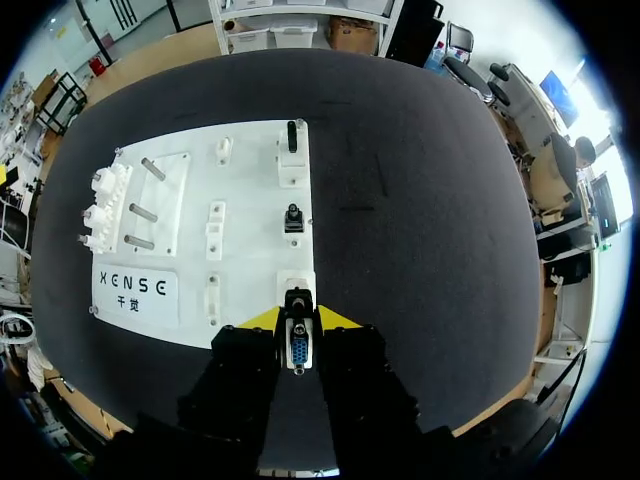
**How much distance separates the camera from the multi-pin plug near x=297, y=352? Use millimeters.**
99

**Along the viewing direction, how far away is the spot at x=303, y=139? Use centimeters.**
20.2

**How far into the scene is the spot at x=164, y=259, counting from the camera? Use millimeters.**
184

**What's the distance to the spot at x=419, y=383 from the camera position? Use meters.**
0.175

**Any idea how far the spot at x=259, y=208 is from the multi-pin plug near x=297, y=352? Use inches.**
5.6

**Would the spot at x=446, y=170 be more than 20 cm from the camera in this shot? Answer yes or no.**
yes

